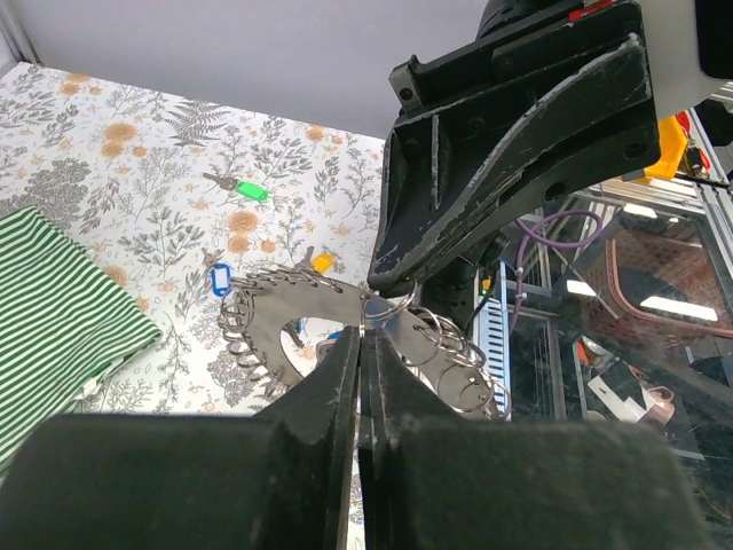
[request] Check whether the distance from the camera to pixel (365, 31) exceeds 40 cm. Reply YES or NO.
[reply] YES
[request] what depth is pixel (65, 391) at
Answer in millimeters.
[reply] roughly 429 mm
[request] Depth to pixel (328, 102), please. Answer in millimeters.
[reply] roughly 789 mm
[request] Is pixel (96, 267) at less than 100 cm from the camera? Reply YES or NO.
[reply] YES
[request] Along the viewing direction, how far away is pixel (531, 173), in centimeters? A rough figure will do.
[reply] roughly 17 cm
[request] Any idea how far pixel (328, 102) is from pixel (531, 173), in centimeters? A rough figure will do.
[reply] roughly 69 cm
